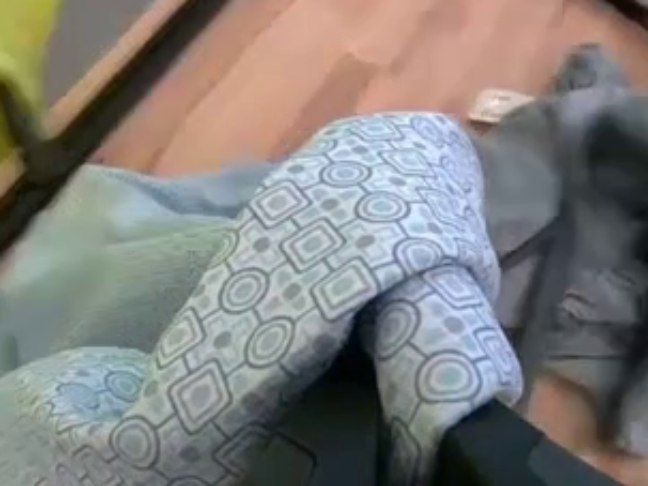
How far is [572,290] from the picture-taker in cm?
49.5

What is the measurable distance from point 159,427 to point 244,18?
1.628 feet

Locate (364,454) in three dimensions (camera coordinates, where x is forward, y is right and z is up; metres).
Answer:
(0.069, 0.004, -0.021)

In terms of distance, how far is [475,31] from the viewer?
0.61 metres

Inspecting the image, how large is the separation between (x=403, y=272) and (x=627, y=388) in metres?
0.45

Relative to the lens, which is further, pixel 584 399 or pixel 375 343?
pixel 584 399

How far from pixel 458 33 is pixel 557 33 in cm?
10.0

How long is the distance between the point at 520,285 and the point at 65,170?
0.32 m

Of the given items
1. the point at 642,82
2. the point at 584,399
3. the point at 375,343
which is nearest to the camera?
the point at 375,343

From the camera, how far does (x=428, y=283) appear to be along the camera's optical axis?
0.311 ft

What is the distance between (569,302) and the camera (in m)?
0.49

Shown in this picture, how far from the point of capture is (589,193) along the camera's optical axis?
0.51 m

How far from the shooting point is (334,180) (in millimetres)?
106

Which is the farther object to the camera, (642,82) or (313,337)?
(642,82)

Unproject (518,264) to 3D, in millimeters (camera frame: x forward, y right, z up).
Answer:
(503, 142, -16)

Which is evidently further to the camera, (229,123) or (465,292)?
(229,123)

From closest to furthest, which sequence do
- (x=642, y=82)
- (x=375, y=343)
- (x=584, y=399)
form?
(x=375, y=343) < (x=584, y=399) < (x=642, y=82)

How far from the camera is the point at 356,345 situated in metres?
0.10

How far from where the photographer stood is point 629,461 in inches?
19.02

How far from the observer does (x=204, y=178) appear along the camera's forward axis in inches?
18.13

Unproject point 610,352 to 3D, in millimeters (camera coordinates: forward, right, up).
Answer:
(485, 203, -77)
